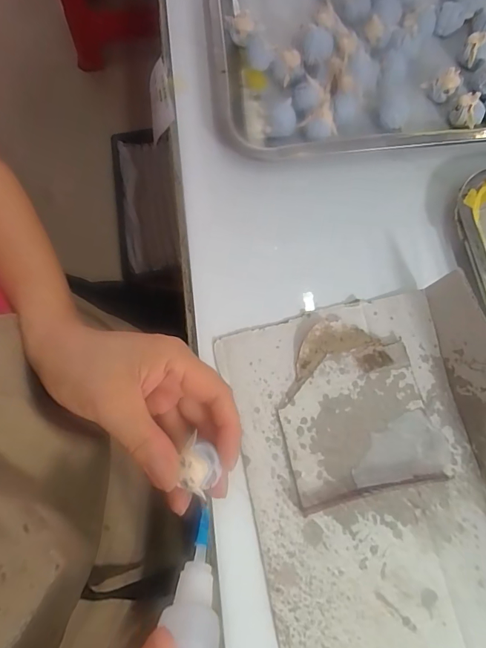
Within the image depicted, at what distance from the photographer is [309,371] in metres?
0.310

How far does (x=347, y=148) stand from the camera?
340mm

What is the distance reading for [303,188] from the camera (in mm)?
376

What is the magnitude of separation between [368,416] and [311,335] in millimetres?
69

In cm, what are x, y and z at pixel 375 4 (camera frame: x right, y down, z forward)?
(12.7, -30.5, 37.4)

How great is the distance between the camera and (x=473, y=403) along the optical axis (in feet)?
0.944

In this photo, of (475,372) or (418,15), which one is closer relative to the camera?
(475,372)

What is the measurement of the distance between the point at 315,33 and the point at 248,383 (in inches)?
11.90

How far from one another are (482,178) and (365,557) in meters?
0.292

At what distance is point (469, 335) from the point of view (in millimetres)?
282

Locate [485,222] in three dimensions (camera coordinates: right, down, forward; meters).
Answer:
(0.198, -0.085, 0.333)

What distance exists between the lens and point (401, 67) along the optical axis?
1.168 feet

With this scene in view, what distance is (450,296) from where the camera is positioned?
0.294m

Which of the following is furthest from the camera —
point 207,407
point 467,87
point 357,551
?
point 467,87

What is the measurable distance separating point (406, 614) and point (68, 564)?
0.206 m

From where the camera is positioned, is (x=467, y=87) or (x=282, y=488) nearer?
(x=282, y=488)

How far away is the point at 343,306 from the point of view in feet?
1.058

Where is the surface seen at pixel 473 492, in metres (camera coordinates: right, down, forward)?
(0.155, 0.110, 0.289)

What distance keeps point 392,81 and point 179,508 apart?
37.8 centimetres

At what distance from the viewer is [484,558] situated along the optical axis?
0.282 meters

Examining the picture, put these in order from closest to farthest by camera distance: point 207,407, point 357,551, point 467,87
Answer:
point 207,407, point 357,551, point 467,87

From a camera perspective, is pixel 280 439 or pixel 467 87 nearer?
pixel 280 439

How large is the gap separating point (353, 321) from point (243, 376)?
93 mm
